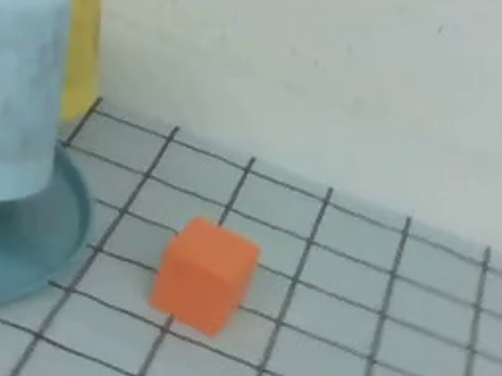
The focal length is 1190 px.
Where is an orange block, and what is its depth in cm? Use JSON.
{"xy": [208, 260], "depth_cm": 52.8}
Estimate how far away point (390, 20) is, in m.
0.620
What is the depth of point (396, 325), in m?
0.589
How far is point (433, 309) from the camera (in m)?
0.609
